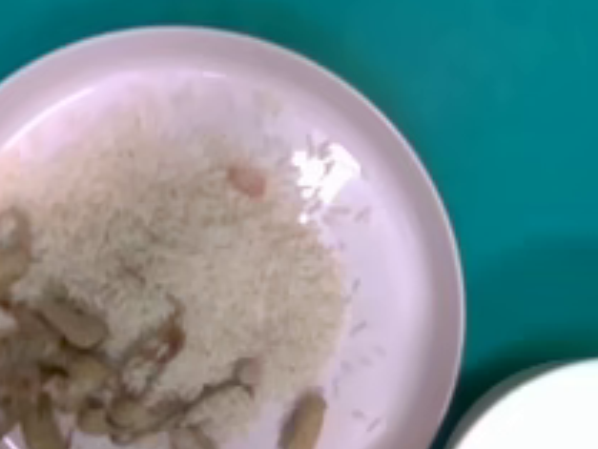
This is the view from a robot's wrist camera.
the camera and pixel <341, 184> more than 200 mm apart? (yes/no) yes
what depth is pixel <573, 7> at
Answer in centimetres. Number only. 32.1
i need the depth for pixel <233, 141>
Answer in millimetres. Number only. 314
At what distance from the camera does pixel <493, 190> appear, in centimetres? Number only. 32.4
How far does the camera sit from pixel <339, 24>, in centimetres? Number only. 32.0
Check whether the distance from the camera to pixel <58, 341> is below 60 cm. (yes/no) yes
